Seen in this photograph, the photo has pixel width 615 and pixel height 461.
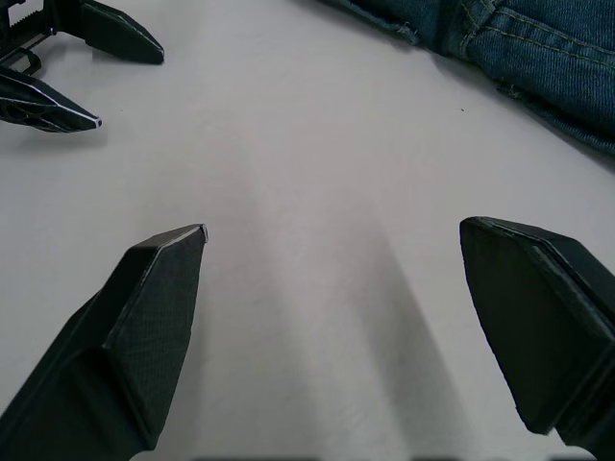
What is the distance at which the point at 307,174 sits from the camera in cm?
17.4

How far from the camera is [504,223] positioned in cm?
8.6

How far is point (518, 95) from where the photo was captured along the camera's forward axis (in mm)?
196

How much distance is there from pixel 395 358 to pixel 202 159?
0.419ft

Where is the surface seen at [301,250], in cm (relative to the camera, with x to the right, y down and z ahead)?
(-0.2, 1.0, 15.2)

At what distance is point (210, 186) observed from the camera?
0.176 metres

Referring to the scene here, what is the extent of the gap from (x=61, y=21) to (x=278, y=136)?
165mm

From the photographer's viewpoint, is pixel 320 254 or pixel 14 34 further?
pixel 14 34

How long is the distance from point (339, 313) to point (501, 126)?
0.419 feet

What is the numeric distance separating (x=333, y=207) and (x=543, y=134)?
0.112m

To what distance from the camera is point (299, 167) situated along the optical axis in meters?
0.177

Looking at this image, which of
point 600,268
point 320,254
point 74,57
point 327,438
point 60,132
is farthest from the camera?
point 74,57

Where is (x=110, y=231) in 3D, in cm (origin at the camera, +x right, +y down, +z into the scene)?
(-8.7, 0.3, 16.7)

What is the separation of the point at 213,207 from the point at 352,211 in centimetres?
6.2

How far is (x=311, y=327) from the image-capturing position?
5.31 inches

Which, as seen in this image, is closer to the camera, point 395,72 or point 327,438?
point 327,438

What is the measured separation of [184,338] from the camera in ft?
0.280

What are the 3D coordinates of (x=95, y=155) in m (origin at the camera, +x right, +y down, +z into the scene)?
(-0.110, -0.037, 0.195)

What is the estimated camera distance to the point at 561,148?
0.175 m

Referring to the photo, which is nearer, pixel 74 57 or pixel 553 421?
pixel 553 421

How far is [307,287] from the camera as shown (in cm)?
14.3

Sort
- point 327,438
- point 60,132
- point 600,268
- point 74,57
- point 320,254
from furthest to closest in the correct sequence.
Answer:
point 74,57, point 60,132, point 320,254, point 327,438, point 600,268
